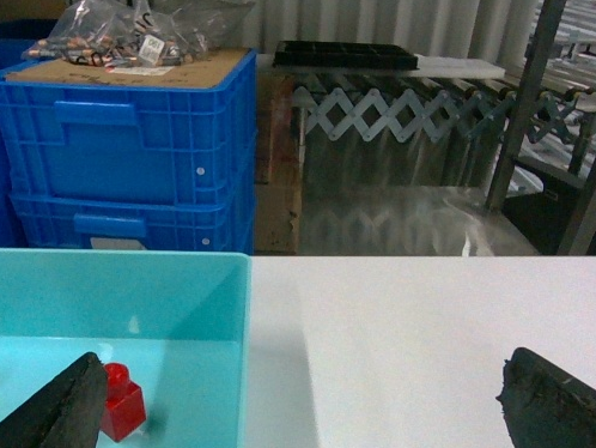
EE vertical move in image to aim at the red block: down
